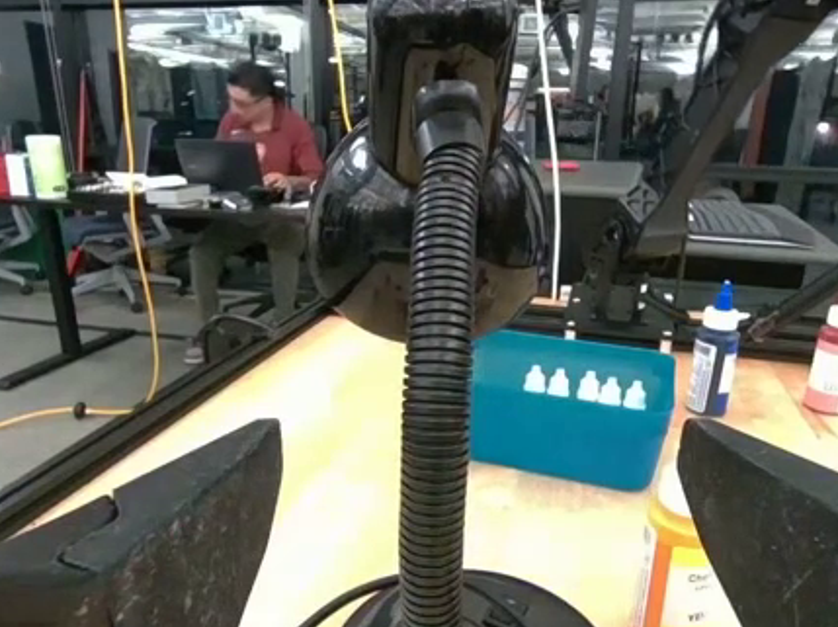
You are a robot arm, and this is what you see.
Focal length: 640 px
- in-plane offset from the tool axis to the black desk lamp at pixel (426, 231) (inches; use signs: + is left and down): (+0.5, -0.8)
- gripper advance to level with the black desk lamp at pixel (426, 231) (inches): 3.9
